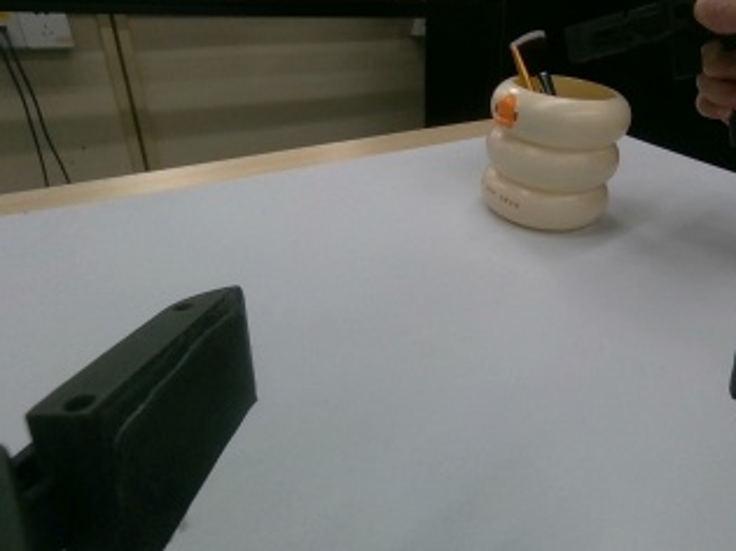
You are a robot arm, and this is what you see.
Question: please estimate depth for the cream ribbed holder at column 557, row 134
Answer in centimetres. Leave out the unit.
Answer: 34.2

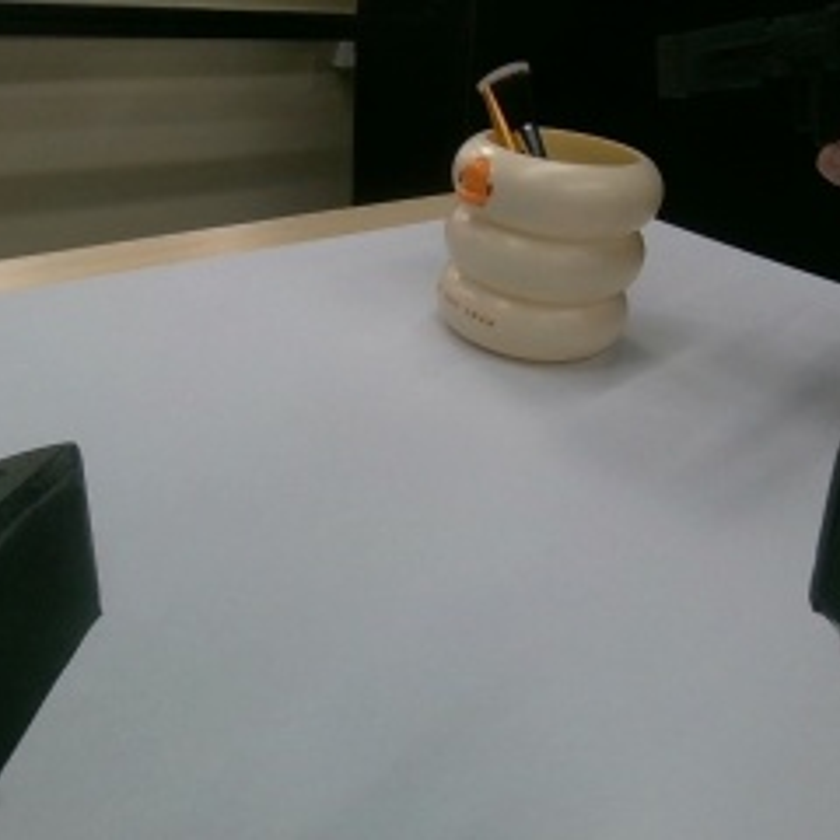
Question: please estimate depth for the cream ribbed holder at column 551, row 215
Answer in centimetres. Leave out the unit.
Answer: 34.1

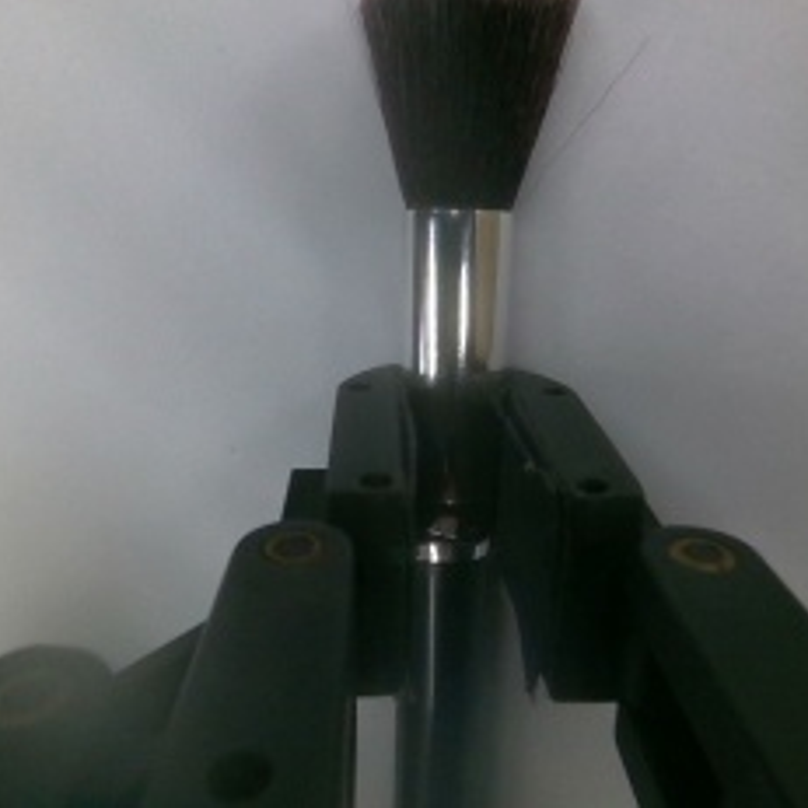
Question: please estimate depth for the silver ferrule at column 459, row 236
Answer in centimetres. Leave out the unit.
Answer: 8.2

